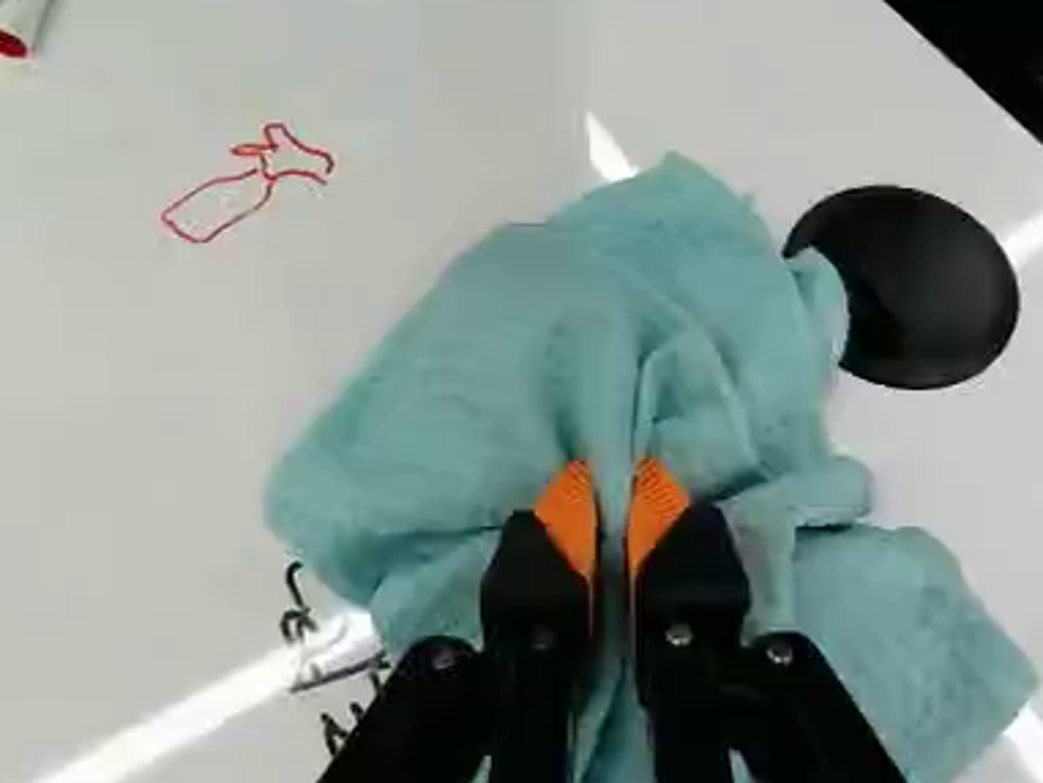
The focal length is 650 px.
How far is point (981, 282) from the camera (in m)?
0.251
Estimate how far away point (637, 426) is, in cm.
19.6
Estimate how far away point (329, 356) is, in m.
0.245
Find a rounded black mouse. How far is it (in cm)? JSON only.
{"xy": [932, 290], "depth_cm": 24.9}
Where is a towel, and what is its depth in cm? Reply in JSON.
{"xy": [634, 326], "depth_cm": 21.7}
